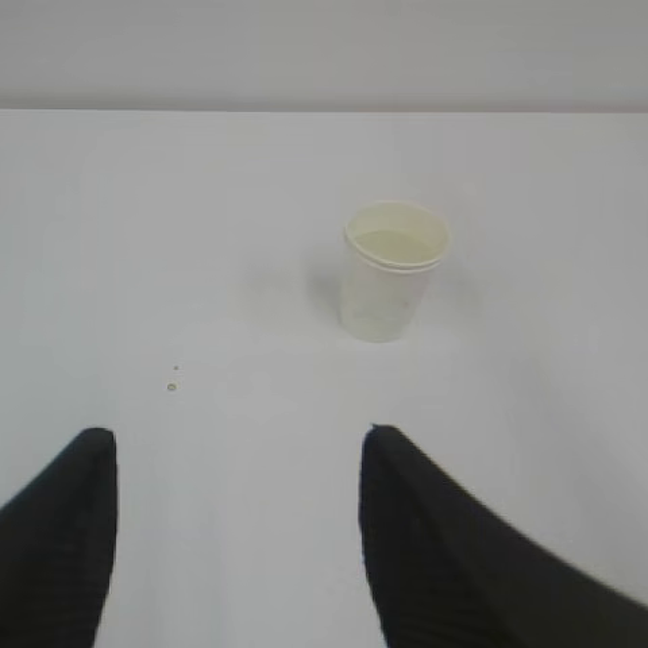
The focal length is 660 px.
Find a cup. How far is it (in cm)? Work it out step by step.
Pixel: (396, 239)
Edges: (348, 331), (413, 204)
Apparent span = sqrt((413 - 348)^2 + (331 - 204)^2) = 143 px
Physical span ≈ 10.5 cm
Distance from the camera = focal length * physical span / apparent span = 660 * 10.5 / 143 = 48.5 cm
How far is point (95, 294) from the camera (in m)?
0.523
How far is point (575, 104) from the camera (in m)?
0.782
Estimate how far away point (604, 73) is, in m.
0.755
